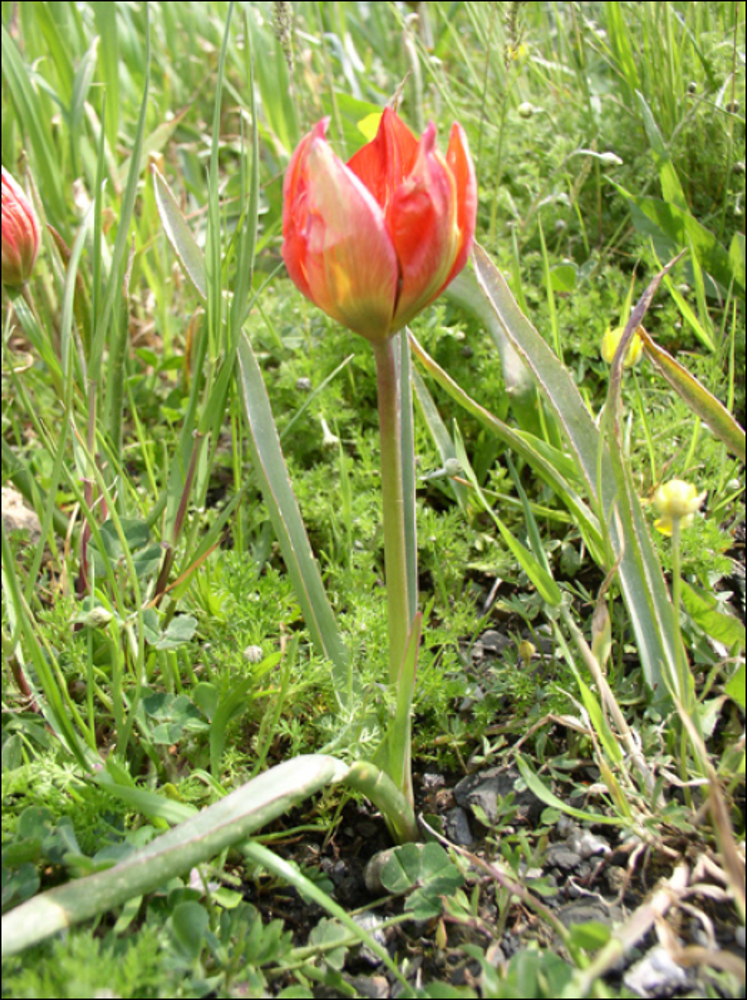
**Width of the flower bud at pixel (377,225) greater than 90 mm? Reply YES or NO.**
NO

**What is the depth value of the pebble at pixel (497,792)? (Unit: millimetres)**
~322 mm

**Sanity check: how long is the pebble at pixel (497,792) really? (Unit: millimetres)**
~21 mm

